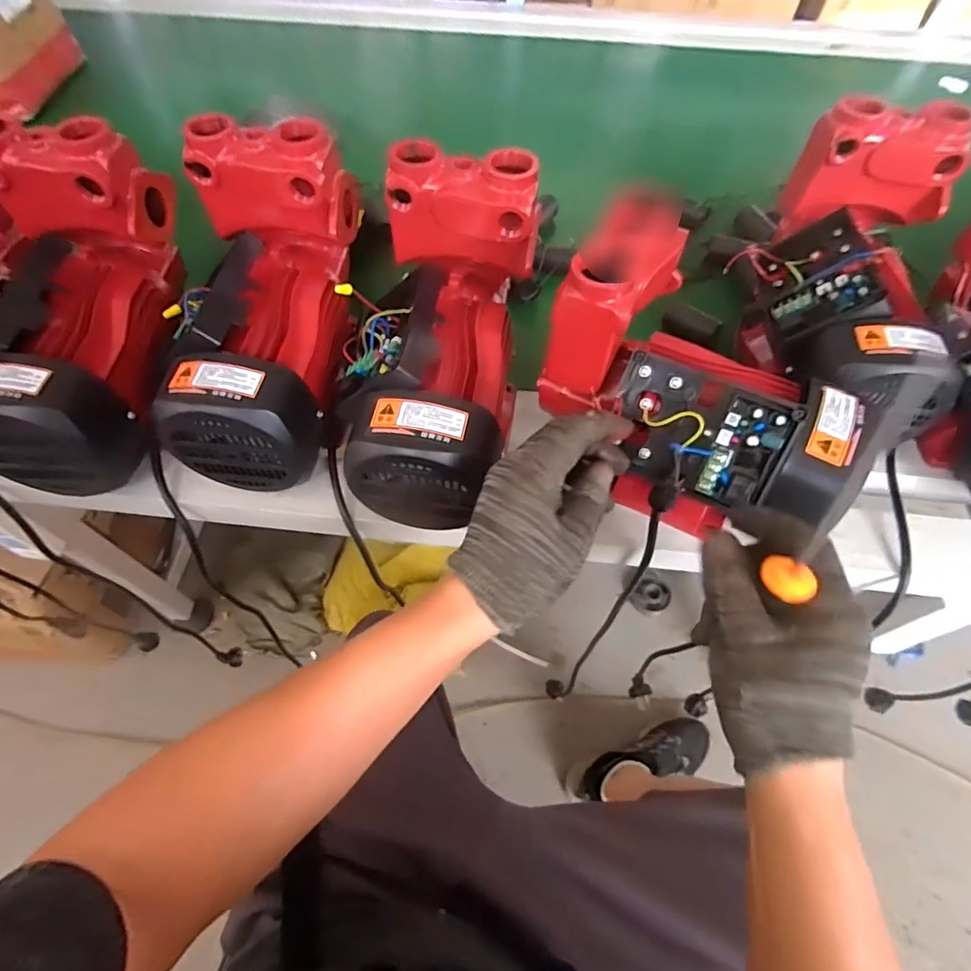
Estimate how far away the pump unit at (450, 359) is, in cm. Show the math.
Edge pixels: (490, 151), (418, 528)
Actual size ≈ 30.4 cm
Size in pixels = √((490 - 418)² + (528 - 151)²) = 384 px
Focal length ≈ 530 px
Distance from the camera = focal length × actual size / size in pixels = 530 × 30.4 / 384 = 42.0 cm
